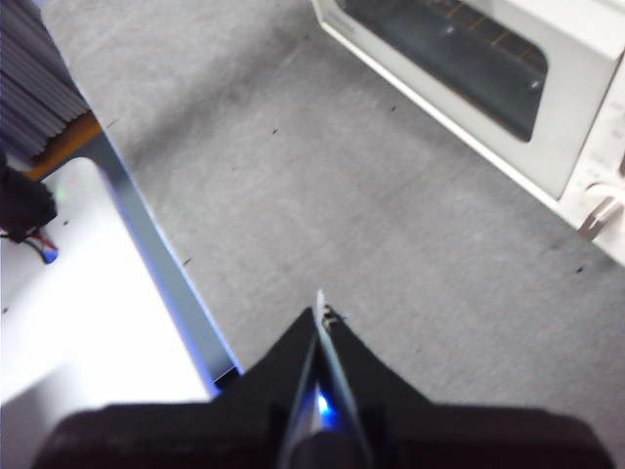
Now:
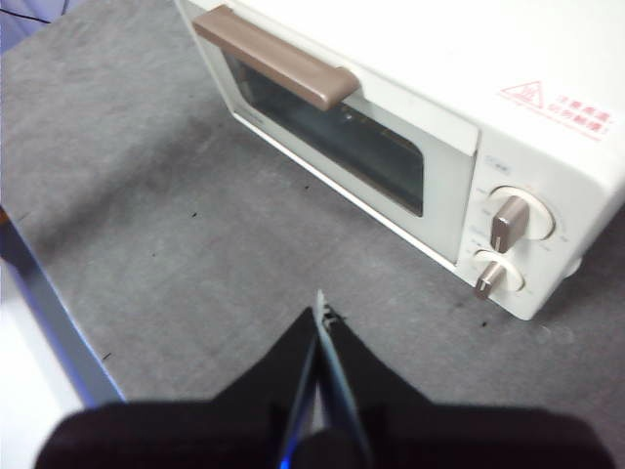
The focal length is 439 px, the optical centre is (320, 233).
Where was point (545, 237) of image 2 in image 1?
out of view
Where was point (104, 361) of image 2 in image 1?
[185, 266]
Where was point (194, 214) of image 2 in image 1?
[274, 131]
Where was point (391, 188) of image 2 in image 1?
[494, 109]
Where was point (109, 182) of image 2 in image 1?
[193, 93]
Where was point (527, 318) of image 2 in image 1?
out of view
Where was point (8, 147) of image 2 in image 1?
[99, 53]
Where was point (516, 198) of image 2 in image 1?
out of view
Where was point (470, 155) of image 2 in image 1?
[613, 59]
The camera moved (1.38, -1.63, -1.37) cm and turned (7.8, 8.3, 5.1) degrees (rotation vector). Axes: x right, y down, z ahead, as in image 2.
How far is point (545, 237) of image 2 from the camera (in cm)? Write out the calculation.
Match in image 1: out of view, so can't triangulate
Depth by eye: about 23.5 cm
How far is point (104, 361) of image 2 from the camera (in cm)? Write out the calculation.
Match in image 1: (185, 266)
Lens distortion: small
Without the rotation = (185, 266) rotated by (-7.8, -8.3, -5.1) degrees = (114, 347)
Disparity in y = 347 - 361 = -14 px
Pixels from centre = 347 - 233 = 114 px
Depth = (focal length * move down - pixels from centre * move ahead) / disparity = (439 * (-1.63) - 114 * (-1.37)) / (-14) = (-715.57 - (-156.18)) / (-14) = -559.39 / (-14) = 40.0 cm
